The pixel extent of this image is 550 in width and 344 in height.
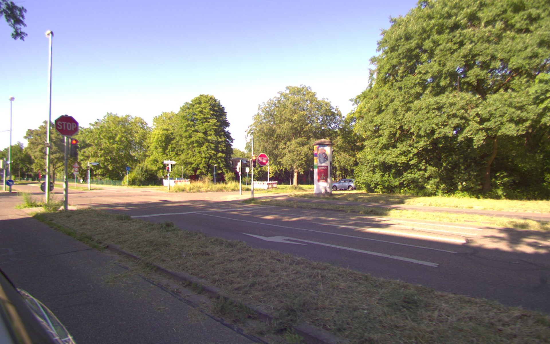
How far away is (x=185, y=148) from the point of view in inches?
2154

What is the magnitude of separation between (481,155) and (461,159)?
1.32m

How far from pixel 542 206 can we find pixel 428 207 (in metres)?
4.63

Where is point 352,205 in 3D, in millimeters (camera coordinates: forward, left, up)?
(15885, -4552, -1856)

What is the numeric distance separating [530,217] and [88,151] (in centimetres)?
5891

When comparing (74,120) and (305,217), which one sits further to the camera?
(74,120)

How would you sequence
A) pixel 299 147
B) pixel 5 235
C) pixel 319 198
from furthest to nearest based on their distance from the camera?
pixel 299 147
pixel 319 198
pixel 5 235

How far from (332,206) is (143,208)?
9625 mm

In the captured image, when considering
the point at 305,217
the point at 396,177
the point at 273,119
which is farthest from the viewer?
the point at 273,119

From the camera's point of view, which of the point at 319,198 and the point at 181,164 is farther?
the point at 181,164

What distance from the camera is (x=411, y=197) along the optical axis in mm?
17715

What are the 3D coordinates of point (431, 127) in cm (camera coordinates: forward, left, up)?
(1471, -827, 217)

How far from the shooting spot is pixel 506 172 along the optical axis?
18.0 m

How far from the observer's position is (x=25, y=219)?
32.9 feet

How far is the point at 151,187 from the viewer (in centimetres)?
4204

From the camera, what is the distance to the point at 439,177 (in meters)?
19.8

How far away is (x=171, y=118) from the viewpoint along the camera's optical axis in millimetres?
78263

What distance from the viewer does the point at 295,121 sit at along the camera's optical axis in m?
31.4

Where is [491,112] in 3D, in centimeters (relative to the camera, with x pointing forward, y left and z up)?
(1284, -992, 257)

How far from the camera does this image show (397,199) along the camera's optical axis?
17423mm

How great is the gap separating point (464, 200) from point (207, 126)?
4585cm

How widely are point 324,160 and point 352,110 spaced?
12241mm

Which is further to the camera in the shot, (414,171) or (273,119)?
(273,119)
